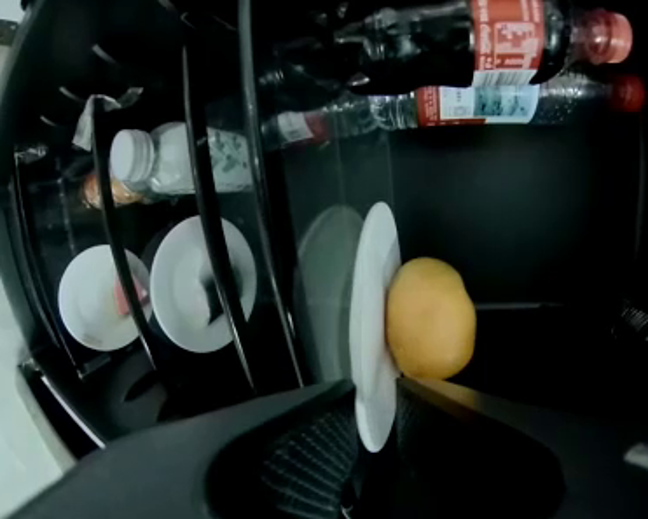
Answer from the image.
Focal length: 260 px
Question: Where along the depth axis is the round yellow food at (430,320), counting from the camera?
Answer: approximately 150 mm

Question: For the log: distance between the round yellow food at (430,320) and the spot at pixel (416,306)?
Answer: approximately 12 mm

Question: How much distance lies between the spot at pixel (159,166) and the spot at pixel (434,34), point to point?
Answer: approximately 215 mm

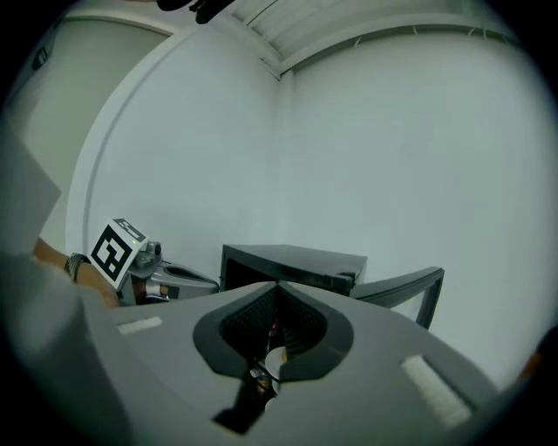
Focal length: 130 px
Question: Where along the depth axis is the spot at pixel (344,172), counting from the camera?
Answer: approximately 614 mm

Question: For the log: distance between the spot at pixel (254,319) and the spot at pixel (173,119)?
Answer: approximately 817 mm

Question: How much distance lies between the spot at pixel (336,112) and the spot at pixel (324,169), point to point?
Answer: approximately 413 mm

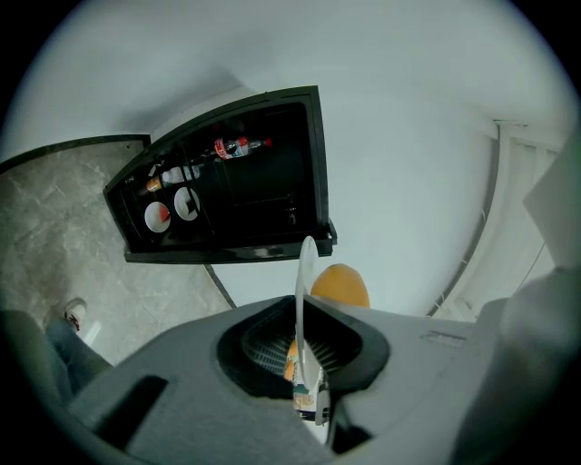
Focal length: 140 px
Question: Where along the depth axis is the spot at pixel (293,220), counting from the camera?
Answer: approximately 397 mm

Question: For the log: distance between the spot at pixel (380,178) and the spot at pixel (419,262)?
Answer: approximately 864 mm

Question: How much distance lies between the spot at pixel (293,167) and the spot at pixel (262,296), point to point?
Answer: approximately 1139 mm

